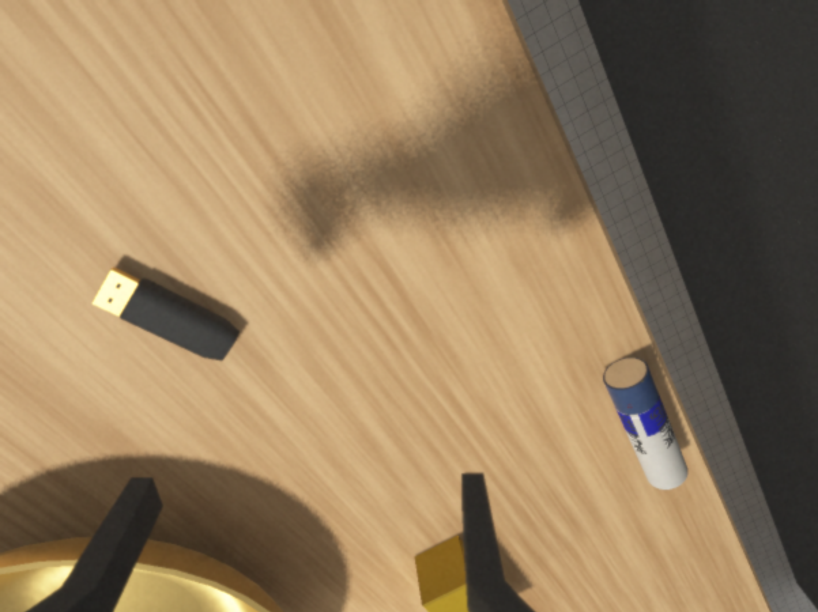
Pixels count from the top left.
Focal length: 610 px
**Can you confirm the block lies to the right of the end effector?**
yes

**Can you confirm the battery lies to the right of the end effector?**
yes

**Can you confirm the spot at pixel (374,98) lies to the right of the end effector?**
yes

